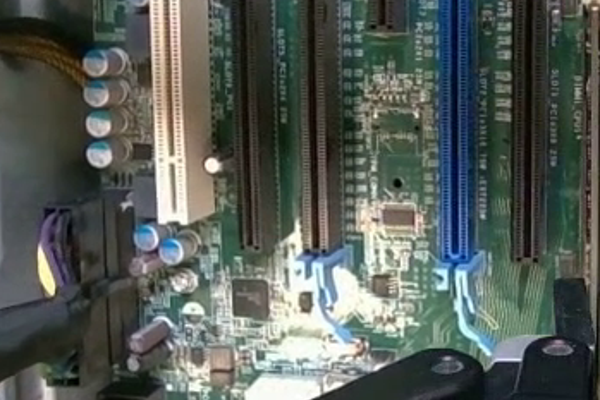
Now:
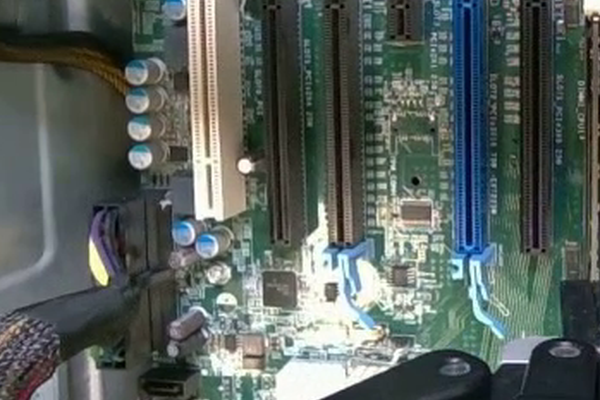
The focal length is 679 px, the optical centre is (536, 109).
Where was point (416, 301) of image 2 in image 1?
[398, 312]
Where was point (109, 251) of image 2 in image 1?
[59, 258]
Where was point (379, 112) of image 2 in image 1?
[358, 108]
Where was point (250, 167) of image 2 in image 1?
[217, 166]
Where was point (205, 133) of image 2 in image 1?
[168, 129]
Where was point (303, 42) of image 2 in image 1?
[277, 31]
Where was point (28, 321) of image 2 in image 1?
out of view
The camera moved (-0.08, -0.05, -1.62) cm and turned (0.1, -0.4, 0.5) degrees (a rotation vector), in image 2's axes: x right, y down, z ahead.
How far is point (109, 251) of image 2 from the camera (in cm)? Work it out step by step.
Match in image 1: (59, 258)
Lens distortion: too large to triangulate
Estimated depth ≈ 18.9 cm
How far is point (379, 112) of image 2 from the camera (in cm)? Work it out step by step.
Match in image 1: (358, 108)
Lens distortion: small
Corrected for the turn = (358, 108) rotated by (-0.1, 0.4, -0.5) degrees = (363, 111)
Disparity in x = 363 - 379 = -16 px
Pixels from centre = 363 - 536 = -173 px
Depth = (focal length × move right - pixels from centre × move ahead) / disparity = (679 × (-0.08) - (-173) × (-1.62)) / (-16) = (-54.32 - 280.26) / (-16) = -334.58 / (-16) = 20.9 cm
